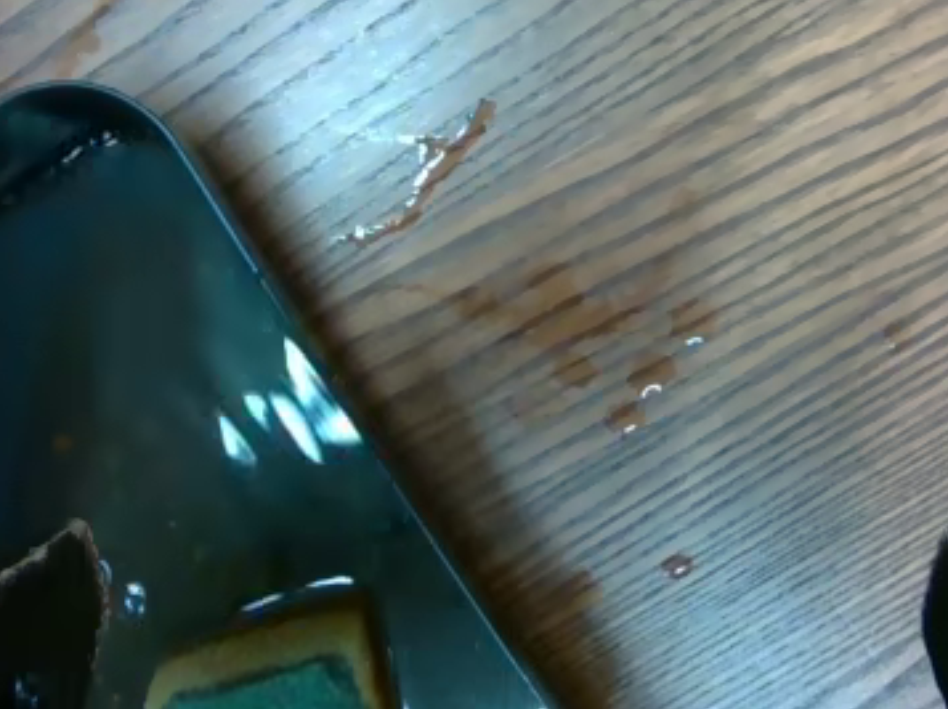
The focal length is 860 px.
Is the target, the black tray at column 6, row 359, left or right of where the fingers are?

Compared with the jaws, the black tray at column 6, row 359 is off to the left.

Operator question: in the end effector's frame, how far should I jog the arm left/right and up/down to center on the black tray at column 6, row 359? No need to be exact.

The in-plane displacement from the gripper axis to the black tray at column 6, row 359 amounts to 12 cm left and 4 cm down.

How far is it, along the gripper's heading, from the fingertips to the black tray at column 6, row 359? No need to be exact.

The along-axis distance from the fingertips to the black tray at column 6, row 359 works out to 11 cm.

